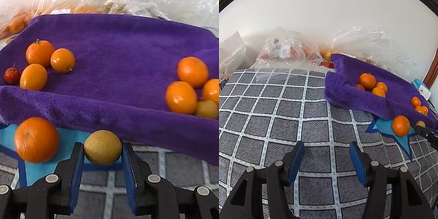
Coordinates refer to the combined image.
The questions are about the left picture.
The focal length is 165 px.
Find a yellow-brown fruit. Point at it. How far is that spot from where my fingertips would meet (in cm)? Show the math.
Where the fingertips would meet: at (104, 150), depth ≈ 12.9 cm
Yellow-brown fruit: at (102, 146), depth ≈ 10.6 cm
Forward = object depth - fingertip depth = 10.6 - 12.9 = -2.3 cm
Right of the fingertips ≈ -0.1 cm
Down from the fingertips ≈ -0.9 cm
Total distance = sqrt(forward^2 + right^2 + down^2) = sqrt((-2.3)^2 + (-0.1)^2 + (-0.9)^2) = 2.5 cm
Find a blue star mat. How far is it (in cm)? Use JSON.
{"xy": [5, 137], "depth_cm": 15.2}
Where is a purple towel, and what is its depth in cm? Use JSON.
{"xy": [126, 63], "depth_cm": 21.1}
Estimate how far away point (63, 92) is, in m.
0.183
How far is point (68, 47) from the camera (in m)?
0.246
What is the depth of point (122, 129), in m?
0.135
